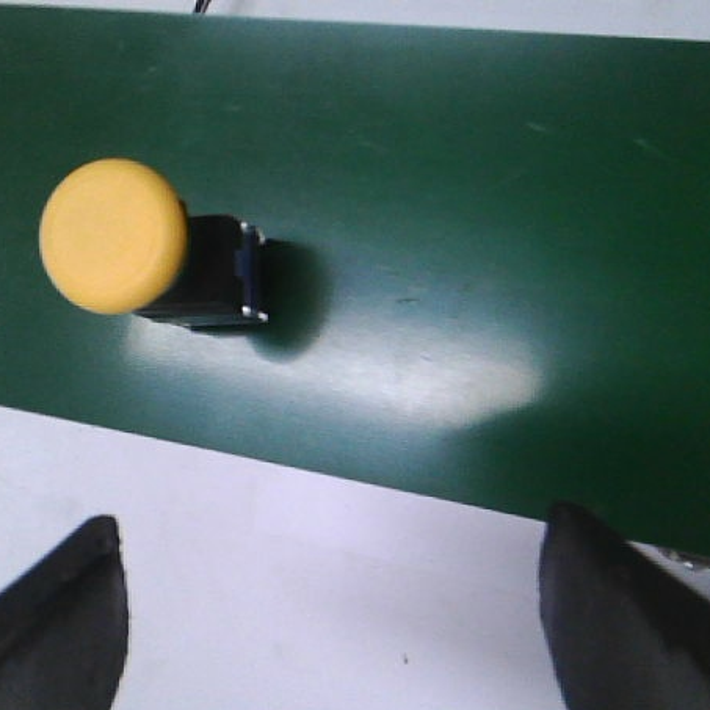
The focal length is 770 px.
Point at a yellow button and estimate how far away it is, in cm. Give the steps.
Location: (115, 234)
Opposite edges: (113, 159), (113, 312)
Span in pixels = 312 - 159 = 153 px
Actual span ≈ 3.6 cm
Depth = focal length × actual span / span in pixels = 770 × 3.6 / 153 = 18.1 cm
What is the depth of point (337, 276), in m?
0.252
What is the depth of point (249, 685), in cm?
32.0
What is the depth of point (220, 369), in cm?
25.9
